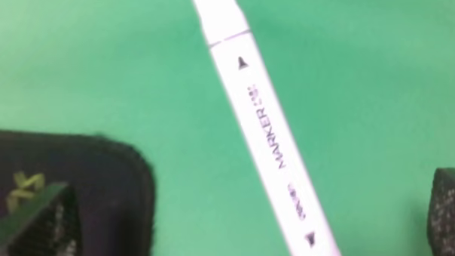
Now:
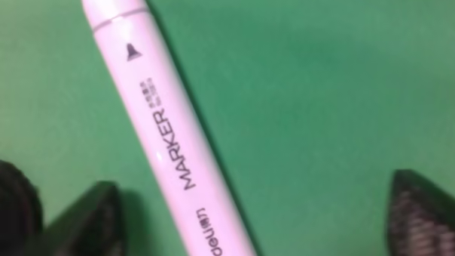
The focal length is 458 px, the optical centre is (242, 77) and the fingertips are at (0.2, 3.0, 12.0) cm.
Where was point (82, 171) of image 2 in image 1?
[189, 153]
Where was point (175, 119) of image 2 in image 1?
[272, 115]
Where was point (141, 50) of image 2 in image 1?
[248, 62]
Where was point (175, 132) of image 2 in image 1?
[272, 125]
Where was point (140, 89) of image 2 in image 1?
[247, 92]
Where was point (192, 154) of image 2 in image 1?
[284, 142]
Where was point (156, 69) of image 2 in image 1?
[259, 77]
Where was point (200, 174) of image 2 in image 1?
[290, 157]
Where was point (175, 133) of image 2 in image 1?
[272, 126]
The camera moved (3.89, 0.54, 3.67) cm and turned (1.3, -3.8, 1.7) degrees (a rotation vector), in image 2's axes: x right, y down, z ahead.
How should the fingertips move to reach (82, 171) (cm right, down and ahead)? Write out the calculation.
Match in image 1: (189, 153)
Lens distortion: small
With the camera's turn undone = (189, 153) rotated by (-1.3, 3.8, -1.7) degrees = (222, 164)
Disparity in x = 222 − 82 = 140 px
Pixels from centre = 222 − 242 = -20 px
Depth = (focal length × move right − pixels from centre × move ahead) ÷ disparity = (458 × 3.89 − (-20) × 3.67) ÷ 140 = (1781.62 − (-73.4)) ÷ 140 = 1855.02 ÷ 140 = 13.3 cm
Right of the camera = (x − centre x) × depth ÷ focal length = (82 − 242) × 13.3 ÷ 458 = -4.6 cm
Down from the camera = (y − centre y) × depth ÷ focal length = (171 − 77) × 13.3 ÷ 458 = 2.7 cm
From the fingertips = (right, down, depth) − fingertips = (-4.6, 2.7, 13.3) − (0.2, 3.0, 12.0) = (-4.8, -0.3, 1.3) cm
Between the fingers? maybe
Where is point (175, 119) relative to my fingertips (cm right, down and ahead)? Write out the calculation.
Match in image 1: (272, 115)
Lens distortion: small
With the camera's turn undone = (272, 115) rotated by (-1.3, 3.8, -1.7) degrees = (304, 124)
Disparity in x = 304 − 175 = 129 px
Pixels from centre = 304 − 242 = 62 px
Depth = (focal length × move right − pixels from centre × move ahead) ÷ disparity = (458 × 3.89 − 62 × 3.67) ÷ 129 = (1781.62 − 227.54) ÷ 129 = 1554.08 ÷ 129 = 12.0 cm
Right of the camera = (x − centre x) × depth ÷ focal length = (175 − 242) × 12.0 ÷ 458 = -1.8 cm
Down from the camera = (y − centre y) × depth ÷ focal length = (119 − 77) × 12.0 ÷ 458 = 1.1 cm
From the fingertips = (right, down, depth) − fingertips = (-1.8, 1.1, 12.0) − (0.2, 3.0, 12.0) = (-2.0, -1.9, 0.0) cm
Between the fingers? maybe
